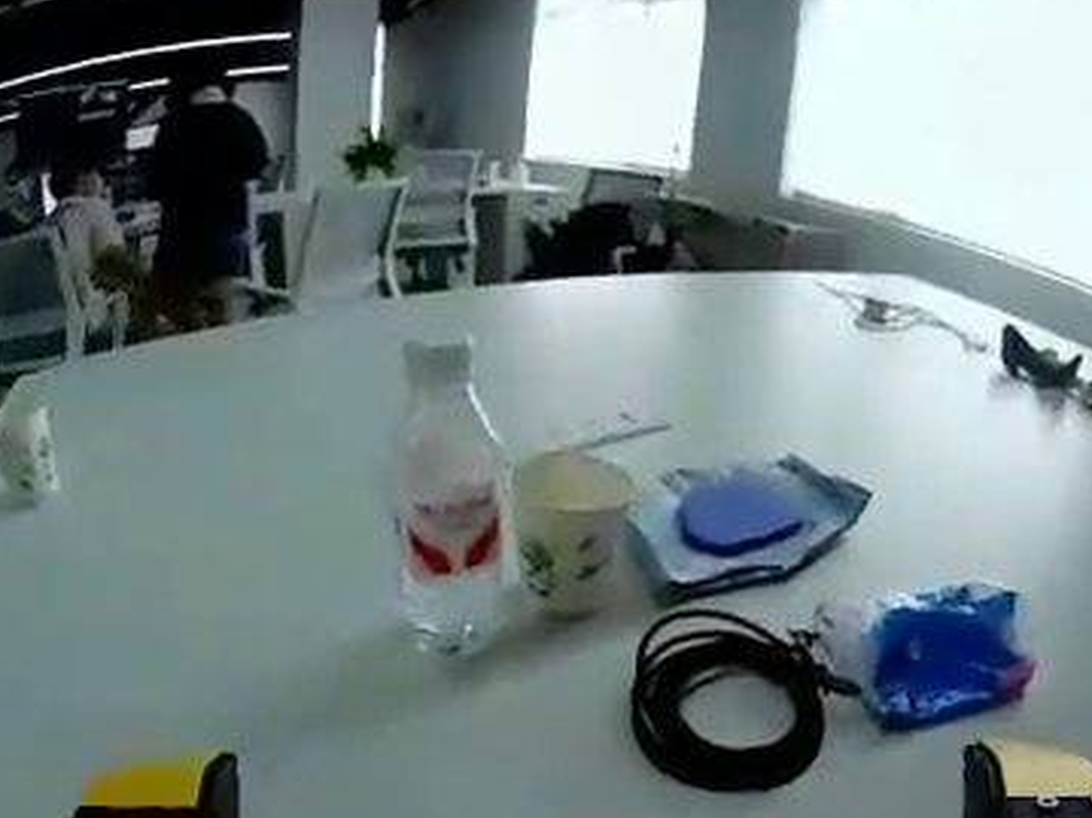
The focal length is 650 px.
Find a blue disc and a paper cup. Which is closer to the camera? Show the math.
Blue disc: pixel (740, 512), depth ≈ 48.4 cm
Paper cup: pixel (576, 554), depth ≈ 36.2 cm
Comparison: 36.2 < 48.4
Answer: paper cup
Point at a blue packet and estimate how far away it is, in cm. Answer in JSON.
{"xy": [935, 655], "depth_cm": 35.4}
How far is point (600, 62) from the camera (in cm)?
347.0
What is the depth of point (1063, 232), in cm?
172.9
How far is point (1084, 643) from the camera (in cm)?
37.6
